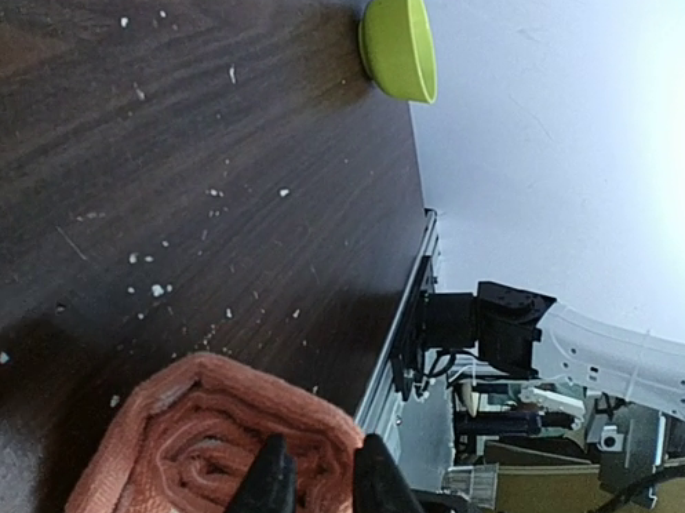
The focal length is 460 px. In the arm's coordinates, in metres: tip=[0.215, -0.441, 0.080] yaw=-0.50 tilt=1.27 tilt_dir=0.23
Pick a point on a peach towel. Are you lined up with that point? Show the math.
Peach towel: pixel (178, 448)
Going straight down, the gripper lands at: (188, 433)
Offset right in the picture ≈ -0.001 m
Offset up in the picture ≈ -0.004 m
Picture right, in the arm's axes = (cos(yaw), sin(yaw)) = (cos(-0.50), sin(-0.50)) = (0.878, -0.479)
Picture up, in the arm's axes = (-sin(yaw), cos(yaw)) = (0.479, 0.878)
Move = offset right × picture right + offset up × picture up = -0.001 × (0.878, -0.479) + (-0.004) × (0.479, 0.878) = (-0.003, -0.003) m
Target = tip + move = (0.215, -0.441) + (-0.003, -0.003) = (0.212, -0.444) m
Distance to move = √((-0.003)² + (-0.003)²) = 0.004 m
Lined up (within 0.02 m)? 0.004 < 0.02, so yes
